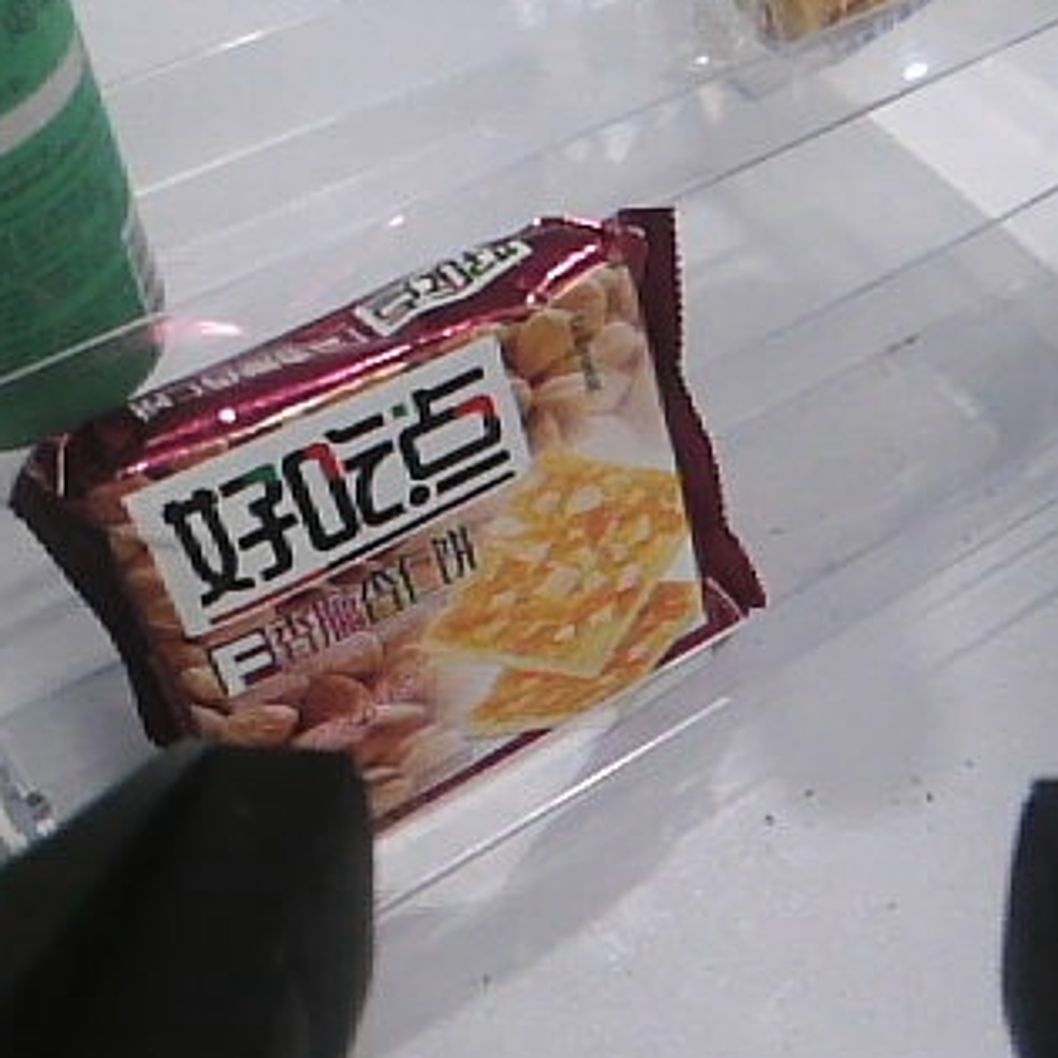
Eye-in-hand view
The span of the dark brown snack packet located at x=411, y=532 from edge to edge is 136 millimeters.
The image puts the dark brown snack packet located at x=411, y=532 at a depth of 346 millimeters.
